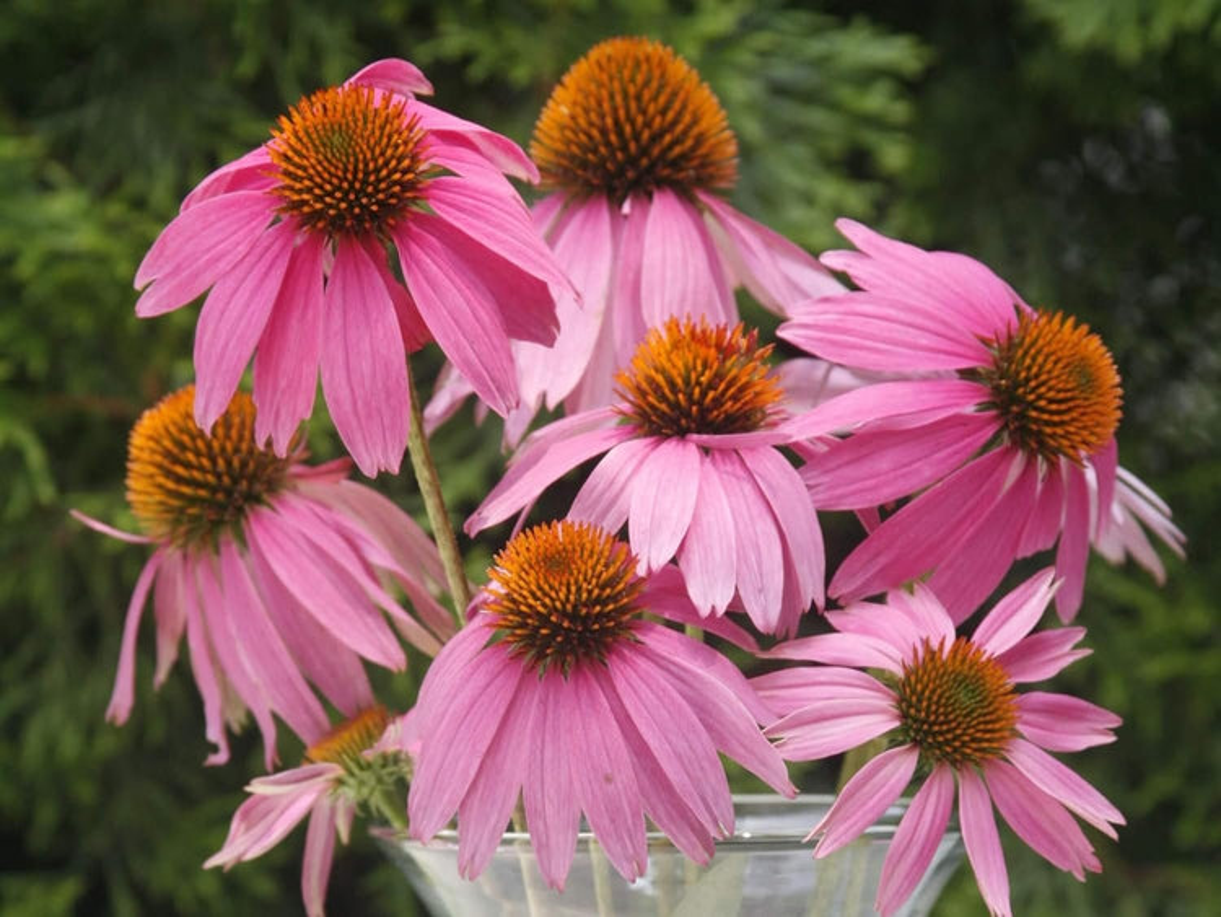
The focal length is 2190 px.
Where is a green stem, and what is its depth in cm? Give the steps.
Position in the image: (437, 507)
Opposite edges: (407, 367), (459, 627)
Size in pixels = sqrt((459 - 407)^2 + (627 - 367)^2) = 265 px
Real size ≈ 4.3 cm
Depth = focal length * real size / size in pixels = 2190 * 4.3 / 265 = 35.5 cm
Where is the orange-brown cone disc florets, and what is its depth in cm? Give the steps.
Position in the image: (634, 126)
Opposite edges: (538, 121), (731, 132)
Size in pixels = sqrt((731 - 538)^2 + (132 - 121)^2) = 193 px
Real size ≈ 3.8 cm
Depth = focal length * real size / size in pixels = 2190 * 3.8 / 193 = 43.1 cm
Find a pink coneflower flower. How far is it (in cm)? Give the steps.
Position in the image: (341, 269)
Opposite edges: (139, 315), (536, 178)
Size in pixels = sqrt((536 - 139)^2 + (315 - 178)^2) = 420 px
Real size ≈ 6.6 cm
Depth = focal length * real size / size in pixels = 2190 * 6.6 / 420 = 34.4 cm
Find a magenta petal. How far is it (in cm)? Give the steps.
Position in the image: (365, 364)
Opposite edges: (349, 243), (376, 473)
Size in pixels = sqrt((376 - 349)^2 + (473 - 243)^2) = 232 px
Real size ≈ 3.6 cm
Depth = focal length * real size / size in pixels = 2190 * 3.6 / 232 = 34.0 cm
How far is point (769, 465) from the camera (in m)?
0.343
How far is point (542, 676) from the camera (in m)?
0.339
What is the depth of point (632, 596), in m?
0.339
